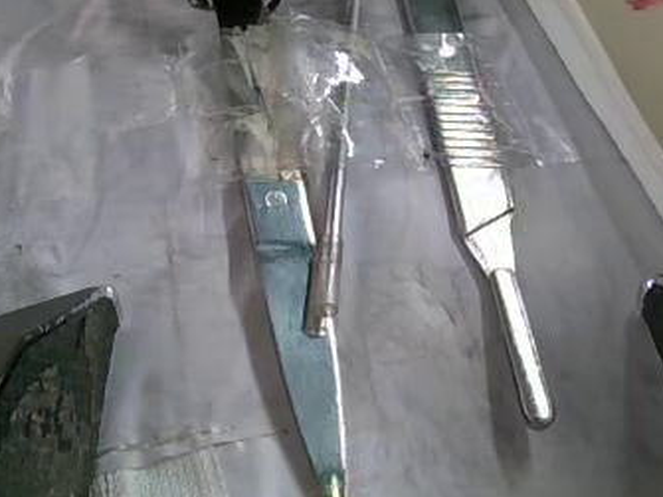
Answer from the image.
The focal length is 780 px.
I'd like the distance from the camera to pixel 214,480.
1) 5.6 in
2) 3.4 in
2
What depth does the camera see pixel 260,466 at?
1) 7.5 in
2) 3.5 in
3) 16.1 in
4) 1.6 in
2
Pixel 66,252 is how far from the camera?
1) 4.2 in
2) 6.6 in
1
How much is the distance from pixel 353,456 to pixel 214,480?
0.6 in.
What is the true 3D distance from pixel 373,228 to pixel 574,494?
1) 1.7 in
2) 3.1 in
1
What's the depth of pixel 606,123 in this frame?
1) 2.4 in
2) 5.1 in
2
